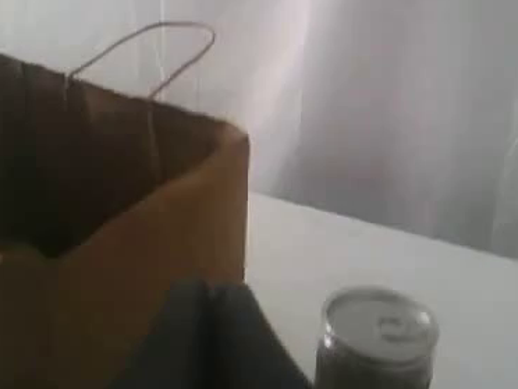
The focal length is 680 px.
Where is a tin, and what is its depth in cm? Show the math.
Position in the image: (375, 368)
Edges: (316, 361), (430, 379)
Apparent span = √((430 − 316)² + (379 − 361)²) = 115 px
Actual span ≈ 7.3 cm
Depth = focal length × actual span / apparent span = 680 × 7.3 / 115 = 43.2 cm
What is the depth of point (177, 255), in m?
0.308
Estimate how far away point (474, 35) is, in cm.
72.7
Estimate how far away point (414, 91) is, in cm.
78.2
